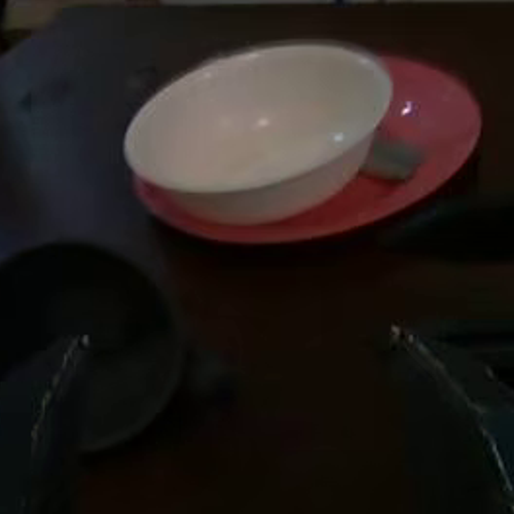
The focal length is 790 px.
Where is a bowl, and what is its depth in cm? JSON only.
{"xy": [265, 129], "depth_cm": 49.7}
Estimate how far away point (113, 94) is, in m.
0.641
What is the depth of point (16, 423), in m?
0.085
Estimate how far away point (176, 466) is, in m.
0.324
